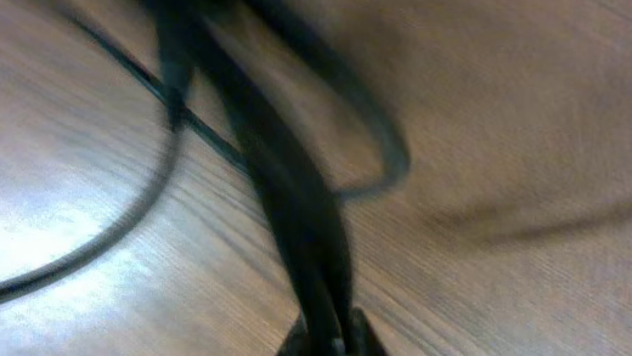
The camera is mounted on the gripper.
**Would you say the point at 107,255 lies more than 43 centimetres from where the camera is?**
No.

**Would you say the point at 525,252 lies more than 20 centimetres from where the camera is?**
No.

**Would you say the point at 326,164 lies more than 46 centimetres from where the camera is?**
No.

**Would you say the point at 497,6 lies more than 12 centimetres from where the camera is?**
Yes.

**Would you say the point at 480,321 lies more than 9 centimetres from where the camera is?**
Yes.

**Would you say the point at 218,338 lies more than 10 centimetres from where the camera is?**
Yes.

